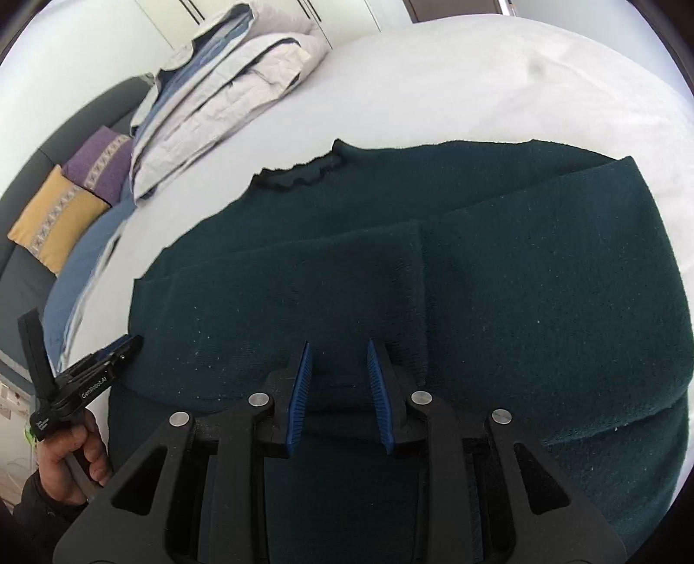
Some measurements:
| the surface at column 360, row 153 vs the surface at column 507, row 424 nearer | The surface at column 507, row 424. |
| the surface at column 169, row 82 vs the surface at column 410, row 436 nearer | The surface at column 410, row 436. |
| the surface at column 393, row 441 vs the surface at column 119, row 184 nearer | The surface at column 393, row 441. |
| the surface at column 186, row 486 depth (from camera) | 1.7 inches. |
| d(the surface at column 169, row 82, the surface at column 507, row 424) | 41.6 inches. |
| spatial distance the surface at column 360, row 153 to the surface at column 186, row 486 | 9.6 inches. |
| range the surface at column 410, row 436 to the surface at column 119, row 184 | 59.2 inches. |
